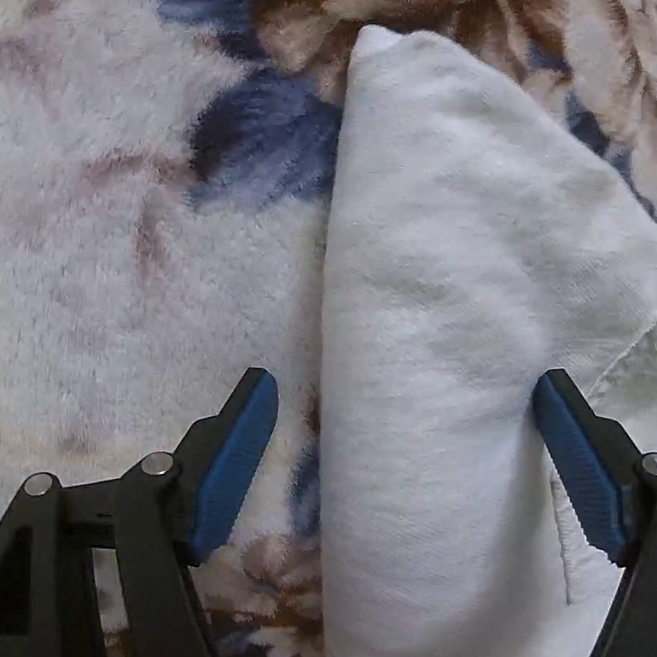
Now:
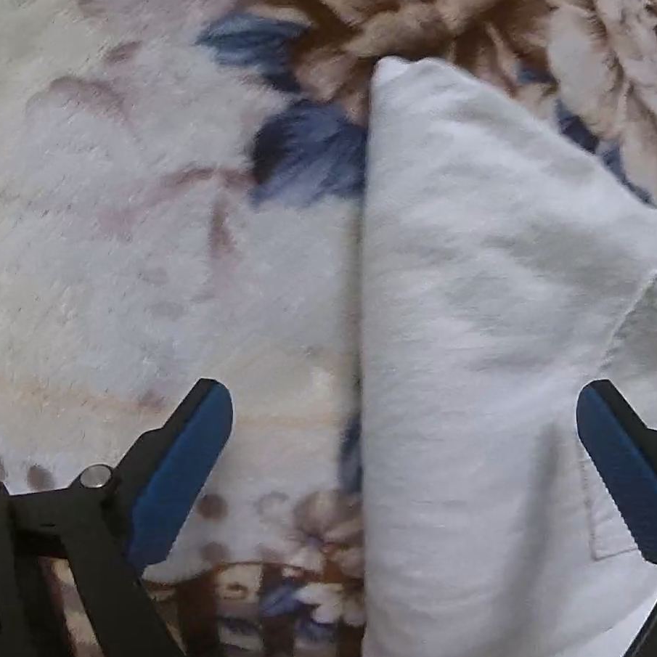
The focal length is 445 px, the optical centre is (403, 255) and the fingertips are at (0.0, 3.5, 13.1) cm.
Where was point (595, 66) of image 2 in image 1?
[612, 56]
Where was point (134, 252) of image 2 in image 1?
[45, 264]
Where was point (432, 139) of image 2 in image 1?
[423, 133]
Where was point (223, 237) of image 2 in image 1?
[154, 248]
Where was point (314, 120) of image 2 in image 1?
[277, 97]
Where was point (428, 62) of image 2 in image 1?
[424, 36]
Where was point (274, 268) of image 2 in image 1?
[217, 289]
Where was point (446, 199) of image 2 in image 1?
[433, 205]
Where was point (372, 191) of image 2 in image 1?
[344, 193]
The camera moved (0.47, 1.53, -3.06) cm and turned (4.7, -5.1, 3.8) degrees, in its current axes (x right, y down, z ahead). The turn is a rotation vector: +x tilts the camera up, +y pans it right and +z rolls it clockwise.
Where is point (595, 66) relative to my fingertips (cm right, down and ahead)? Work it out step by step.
In image 1: (612, 56)
Lens distortion: significant, but it mostly cancels in the depth
Without the rotation = (612, 56) rotated by (-4.7, 5.1, -3.8) degrees = (641, 76)
Parallax in x = 641 - 595 = 46 px
Pixels from centre = 641 - 403 = 238 px
Depth = (focal length * move right - pixels from centre * move ahead) / parallax = (445 * 0.47 - 238 * (-3.06)) / 46 = (209.15 - (-728.28)) / 46 = 937.43 / 46 = 20.4 cm
Right of the camera ≈ 10.2 cm
Down from the camera ≈ -10.0 cm
From the fingertips = (right, down, depth) - fingertips = (10.2, -10.0, 20.4) - (0.0, 3.5, 13.1) = (10.2, -13.5, 7.3) cm
If I closed now, would that point be between the fingertips? no
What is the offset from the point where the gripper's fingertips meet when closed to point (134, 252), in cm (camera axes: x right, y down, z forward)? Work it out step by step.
In image 1: (45, 264)
Lens distortion: too large to triangulate
Depth by eye ≈ 11.6 cm
Right of the camera ≈ -8.1 cm
Down from the camera ≈ -0.1 cm
From the fingertips = (right, down, depth) - fingertips = (-8.1, -0.1, 11.6) - (0.0, 3.5, 13.1) = (-8.1, -3.6, -1.5) cm
If I closed now, would that point be between the fingertips? no
